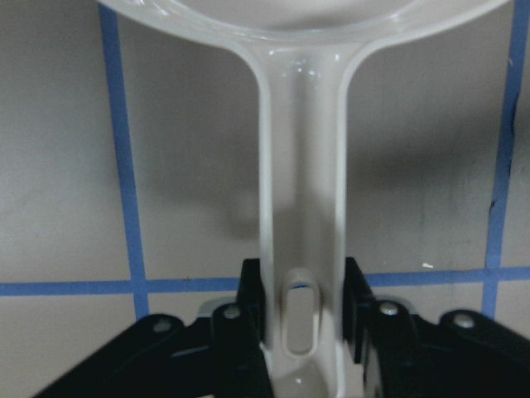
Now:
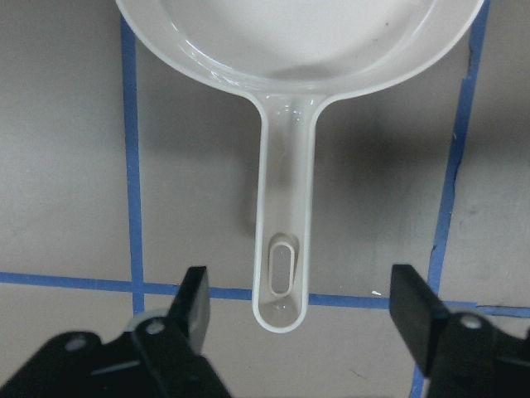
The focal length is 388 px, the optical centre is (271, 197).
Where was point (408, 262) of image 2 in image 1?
[464, 224]
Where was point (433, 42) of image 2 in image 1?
out of view
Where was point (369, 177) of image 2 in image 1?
[411, 124]
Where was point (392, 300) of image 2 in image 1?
on the gripper
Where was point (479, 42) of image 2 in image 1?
out of view
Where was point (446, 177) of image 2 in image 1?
[503, 116]
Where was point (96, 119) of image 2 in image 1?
[70, 81]
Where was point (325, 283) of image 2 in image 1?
[366, 259]
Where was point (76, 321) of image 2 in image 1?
[68, 335]
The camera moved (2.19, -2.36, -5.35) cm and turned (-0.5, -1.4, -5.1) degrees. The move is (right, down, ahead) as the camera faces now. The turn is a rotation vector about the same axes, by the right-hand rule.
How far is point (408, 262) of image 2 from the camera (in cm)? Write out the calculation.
Same point in image 1: (464, 224)
Lens distortion: small
Without the rotation = (464, 224) rotated by (0.5, 1.4, 5.1) degrees = (473, 239)
Parallax in x = 473 - 408 = 65 px
Pixels from centre = 473 - 271 = 202 px
Depth = (focal length * move right - pixels from centre * move ahead) / parallax = (388 * 2.19 - 202 * (-5.35)) / 65 = (849.72 - (-1080.7)) / 65 = 1930.42 / 65 = 29.7 cm
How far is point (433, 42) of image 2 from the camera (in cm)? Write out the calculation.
Same point in image 1: out of view, so can't triangulate
Depth by eye: about 23.3 cm
